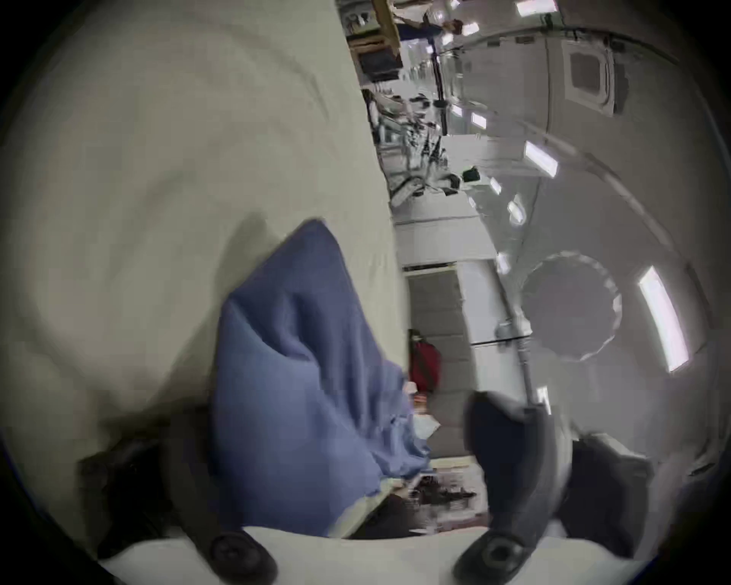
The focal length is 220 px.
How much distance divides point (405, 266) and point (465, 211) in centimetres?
164.0

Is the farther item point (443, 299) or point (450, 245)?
point (450, 245)

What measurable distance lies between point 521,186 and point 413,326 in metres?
8.03

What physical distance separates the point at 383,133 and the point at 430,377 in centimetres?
479.9

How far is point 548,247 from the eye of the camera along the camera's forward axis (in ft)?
17.14

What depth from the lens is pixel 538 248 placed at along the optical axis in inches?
229.26

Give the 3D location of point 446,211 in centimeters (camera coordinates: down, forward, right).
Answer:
(-146.3, 351.2, 143.1)

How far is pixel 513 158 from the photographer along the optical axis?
4379 mm

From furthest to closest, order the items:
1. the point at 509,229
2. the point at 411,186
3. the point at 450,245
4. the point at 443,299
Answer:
the point at 509,229, the point at 450,245, the point at 411,186, the point at 443,299

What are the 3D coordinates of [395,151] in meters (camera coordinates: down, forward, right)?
(-2.779, 3.632, 0.583)

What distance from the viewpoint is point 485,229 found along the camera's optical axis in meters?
3.07

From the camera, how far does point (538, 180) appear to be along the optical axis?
189.67 inches

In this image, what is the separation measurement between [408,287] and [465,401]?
0.78 meters

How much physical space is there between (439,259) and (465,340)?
6.775 ft

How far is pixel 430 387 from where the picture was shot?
87.0cm

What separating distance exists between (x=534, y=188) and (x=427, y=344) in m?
7.63

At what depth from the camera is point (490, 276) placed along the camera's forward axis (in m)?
7.57

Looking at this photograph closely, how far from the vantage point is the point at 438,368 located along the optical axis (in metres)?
0.93

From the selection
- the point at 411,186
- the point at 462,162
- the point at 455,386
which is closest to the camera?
the point at 455,386

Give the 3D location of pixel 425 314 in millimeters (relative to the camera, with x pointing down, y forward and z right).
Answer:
(121, 1234, 348)

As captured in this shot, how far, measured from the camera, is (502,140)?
4.10m

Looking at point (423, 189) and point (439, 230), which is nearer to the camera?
point (423, 189)

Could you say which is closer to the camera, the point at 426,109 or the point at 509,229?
the point at 426,109
